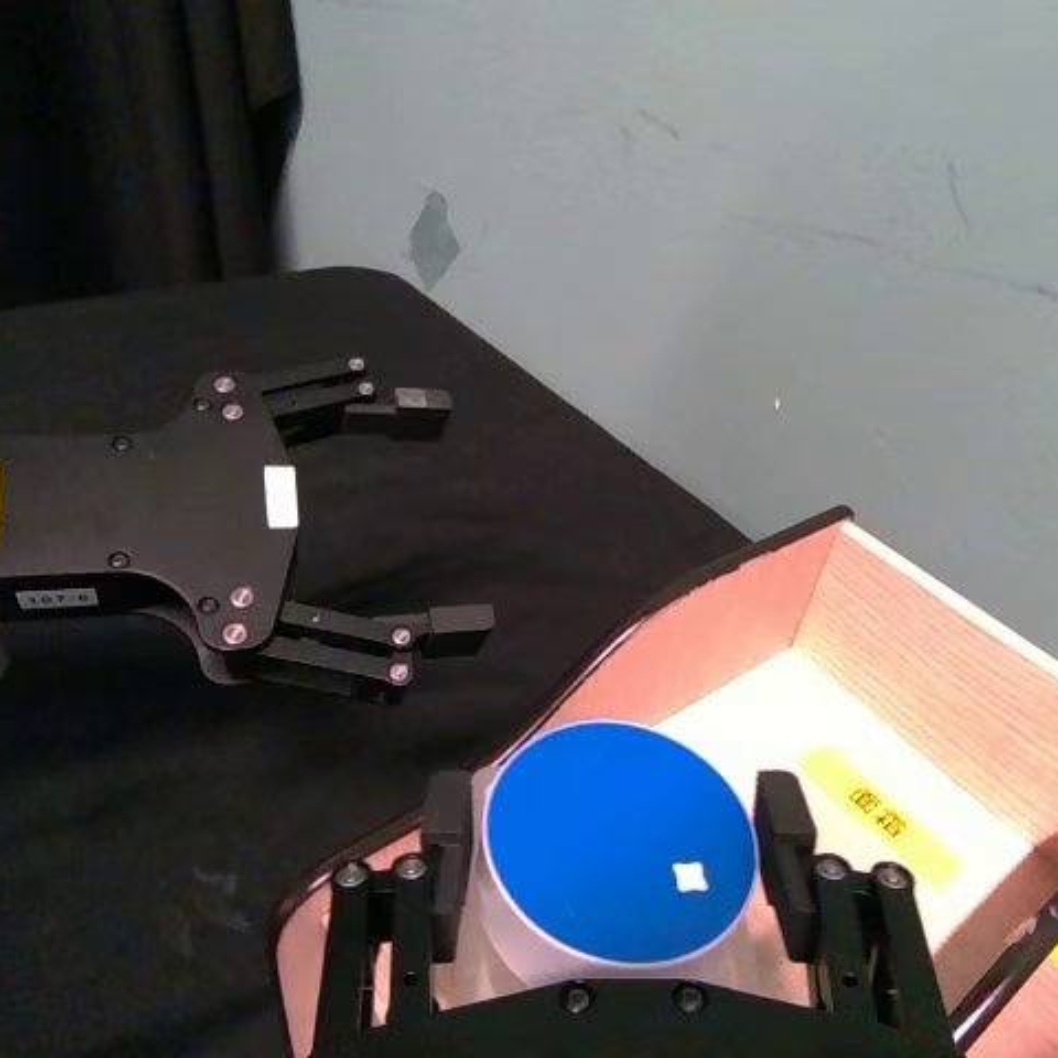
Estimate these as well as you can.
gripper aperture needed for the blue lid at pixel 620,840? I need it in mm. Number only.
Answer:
44
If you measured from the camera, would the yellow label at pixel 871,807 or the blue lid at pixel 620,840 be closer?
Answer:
blue lid
